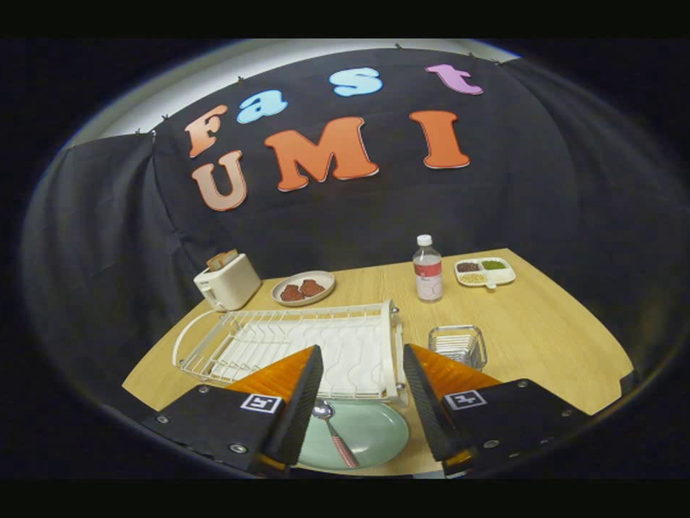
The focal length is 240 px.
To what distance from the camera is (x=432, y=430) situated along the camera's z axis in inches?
2.48

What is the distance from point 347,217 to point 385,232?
13.0 cm

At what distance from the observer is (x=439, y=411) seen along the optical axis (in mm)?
65

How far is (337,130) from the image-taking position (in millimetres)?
604

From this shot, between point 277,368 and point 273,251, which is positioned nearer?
point 277,368

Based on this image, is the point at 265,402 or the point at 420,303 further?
the point at 420,303

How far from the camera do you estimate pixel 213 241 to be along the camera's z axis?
2.920ft

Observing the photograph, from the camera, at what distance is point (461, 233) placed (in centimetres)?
67.1

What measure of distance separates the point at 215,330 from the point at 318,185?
0.554 meters

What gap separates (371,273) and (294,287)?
240 millimetres

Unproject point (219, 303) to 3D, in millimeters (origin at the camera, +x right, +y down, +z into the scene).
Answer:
(-380, 149, 630)

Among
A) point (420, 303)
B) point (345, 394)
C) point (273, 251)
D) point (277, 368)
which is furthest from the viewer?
point (273, 251)

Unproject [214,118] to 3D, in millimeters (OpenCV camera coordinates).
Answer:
(-494, -612, 628)

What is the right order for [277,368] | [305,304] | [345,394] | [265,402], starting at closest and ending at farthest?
[265,402] < [277,368] < [345,394] < [305,304]

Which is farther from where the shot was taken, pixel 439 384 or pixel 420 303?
pixel 420 303

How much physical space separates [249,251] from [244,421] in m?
0.893

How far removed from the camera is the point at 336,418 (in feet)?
0.856

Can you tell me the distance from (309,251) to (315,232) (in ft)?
0.275

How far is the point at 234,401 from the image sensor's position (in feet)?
0.223

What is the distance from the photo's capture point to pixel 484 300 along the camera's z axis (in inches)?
17.50

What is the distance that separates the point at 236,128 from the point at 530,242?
3.635 ft

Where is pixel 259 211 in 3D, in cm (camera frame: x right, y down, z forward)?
(-30.4, -19.3, 78.3)

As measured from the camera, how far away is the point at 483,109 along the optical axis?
18.81 inches
